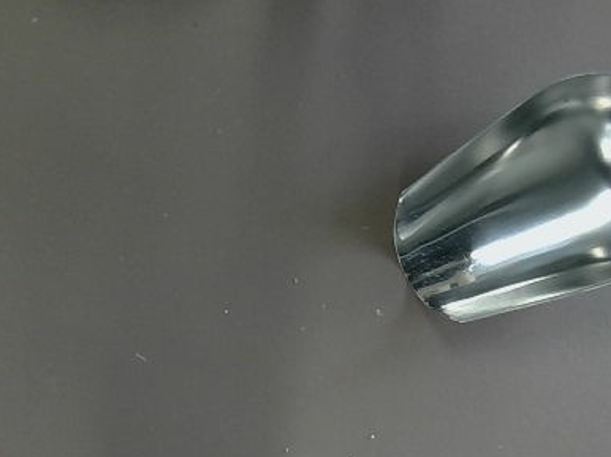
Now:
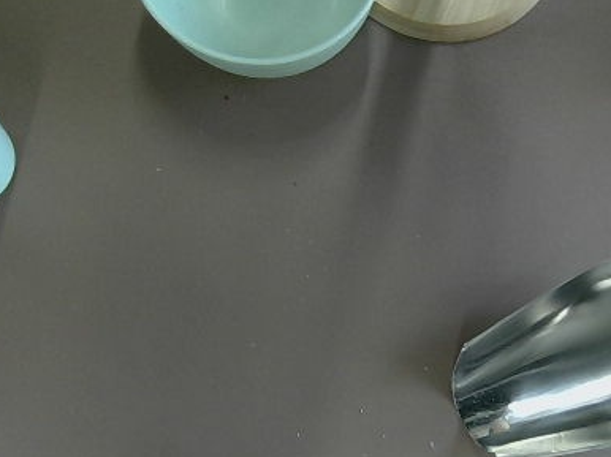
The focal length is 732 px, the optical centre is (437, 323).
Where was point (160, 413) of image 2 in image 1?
[68, 298]
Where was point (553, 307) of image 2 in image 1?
[503, 140]
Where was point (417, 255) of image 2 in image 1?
[344, 97]
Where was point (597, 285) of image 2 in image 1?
[551, 110]
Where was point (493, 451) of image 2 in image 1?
[445, 312]
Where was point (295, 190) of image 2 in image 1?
[196, 31]
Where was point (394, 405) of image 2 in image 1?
[333, 270]
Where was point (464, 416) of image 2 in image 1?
[412, 276]
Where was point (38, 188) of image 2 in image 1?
out of view
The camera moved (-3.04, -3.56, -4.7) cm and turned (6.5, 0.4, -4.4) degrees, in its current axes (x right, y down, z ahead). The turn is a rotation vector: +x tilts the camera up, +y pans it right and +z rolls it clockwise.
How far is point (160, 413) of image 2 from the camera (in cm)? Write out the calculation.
Same point in image 1: (68, 298)
Lens distortion: small
Without the rotation = (68, 298) rotated by (-6.5, -0.4, 4.4) degrees = (61, 353)
Disparity in x = 61 - 160 = -99 px
Pixels from centre = 61 - 437 = -376 px
Depth = (focal length * move right - pixels from centre * move ahead) / disparity = (732 * (-3.04) - (-376) * (-4.7)) / (-99) = (-2225.28 - 1767.2) / (-99) = -3992.48 / (-99) = 40.3 cm
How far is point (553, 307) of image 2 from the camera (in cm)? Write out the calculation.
Same point in image 1: (503, 140)
Lens distortion: small
Without the rotation = (503, 140) rotated by (-6.5, -0.4, 4.4) degrees = (507, 231)
Disparity in y = 231 - 307 = -76 px
Pixels from centre = 231 - 323 = -92 px
Depth = (focal length * move down - pixels from centre * move ahead) / disparity = (732 * (-3.56) - (-92) * (-4.7)) / (-76) = (-2605.92 - 432.4) / (-76) = -3038.32 / (-76) = 40.0 cm
